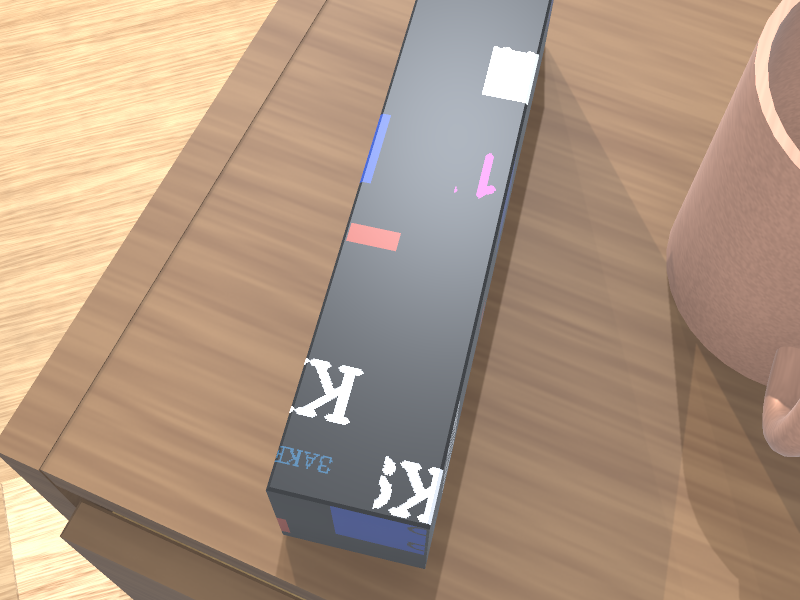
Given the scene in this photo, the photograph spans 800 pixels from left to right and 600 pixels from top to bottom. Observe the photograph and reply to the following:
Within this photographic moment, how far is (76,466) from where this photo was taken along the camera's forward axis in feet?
0.95

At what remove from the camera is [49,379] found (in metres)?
0.30

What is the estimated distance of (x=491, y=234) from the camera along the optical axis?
27.4 cm

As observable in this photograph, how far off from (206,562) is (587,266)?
0.14 meters

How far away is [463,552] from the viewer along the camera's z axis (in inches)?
11.04

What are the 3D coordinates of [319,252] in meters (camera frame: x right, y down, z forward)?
(-0.024, -0.014, 0.321)

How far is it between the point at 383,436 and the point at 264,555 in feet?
0.19

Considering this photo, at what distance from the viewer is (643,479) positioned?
29.0cm

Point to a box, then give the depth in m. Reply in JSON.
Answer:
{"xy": [411, 284], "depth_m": 0.267}

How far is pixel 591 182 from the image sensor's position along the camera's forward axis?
332 mm

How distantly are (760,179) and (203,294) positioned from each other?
160 millimetres

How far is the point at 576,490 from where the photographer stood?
0.29m

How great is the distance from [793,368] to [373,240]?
0.377ft

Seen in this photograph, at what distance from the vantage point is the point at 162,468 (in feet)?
0.95

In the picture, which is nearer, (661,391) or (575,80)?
(661,391)

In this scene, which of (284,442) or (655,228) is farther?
(655,228)

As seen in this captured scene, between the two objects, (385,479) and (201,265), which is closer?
(385,479)

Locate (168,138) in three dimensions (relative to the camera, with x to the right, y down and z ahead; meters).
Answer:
(-0.457, -0.319, 2.083)
